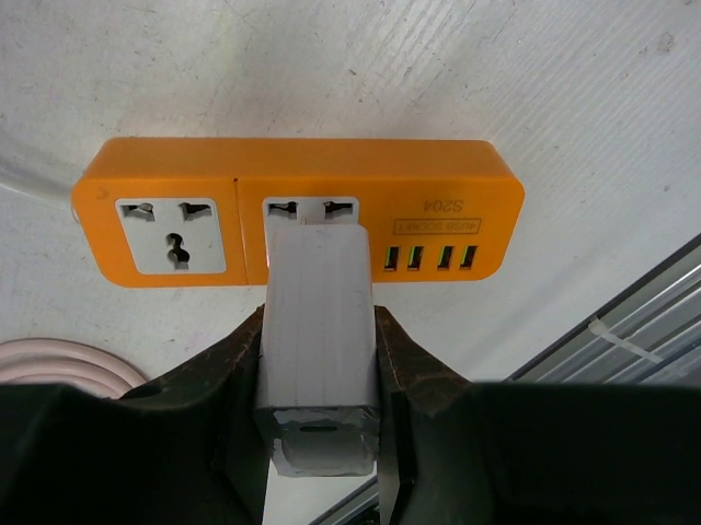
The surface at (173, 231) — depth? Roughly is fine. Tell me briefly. Depth: 15 cm.
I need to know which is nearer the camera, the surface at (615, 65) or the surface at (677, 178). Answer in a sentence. The surface at (615, 65) is in front.
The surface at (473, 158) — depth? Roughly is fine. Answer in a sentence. The camera is 16 cm from the surface at (473, 158).
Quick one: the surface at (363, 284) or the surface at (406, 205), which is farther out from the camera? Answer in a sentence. The surface at (406, 205) is farther.
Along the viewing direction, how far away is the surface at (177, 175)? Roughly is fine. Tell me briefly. 14 cm or so.
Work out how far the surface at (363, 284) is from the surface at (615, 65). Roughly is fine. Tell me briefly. About 13 cm apart.
